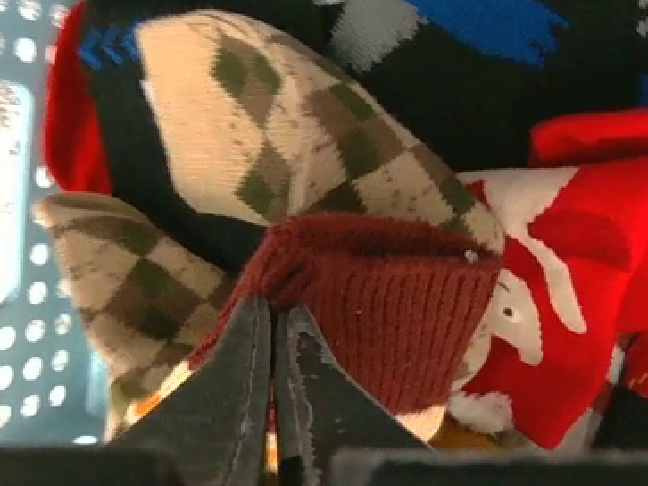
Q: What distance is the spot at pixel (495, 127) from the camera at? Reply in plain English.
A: The depth of the spot at pixel (495, 127) is 23.8 cm.
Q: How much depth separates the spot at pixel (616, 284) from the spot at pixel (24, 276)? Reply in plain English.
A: From the viewpoint, the spot at pixel (24, 276) is farther than the spot at pixel (616, 284) by approximately 6.5 cm.
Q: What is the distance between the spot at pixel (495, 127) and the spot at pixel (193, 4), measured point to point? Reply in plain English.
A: distance from the spot at pixel (495, 127) to the spot at pixel (193, 4) is roughly 10.6 cm
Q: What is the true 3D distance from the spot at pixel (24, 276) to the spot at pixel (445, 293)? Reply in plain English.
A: The real-world distance between the spot at pixel (24, 276) and the spot at pixel (445, 293) is approximately 17.4 cm.
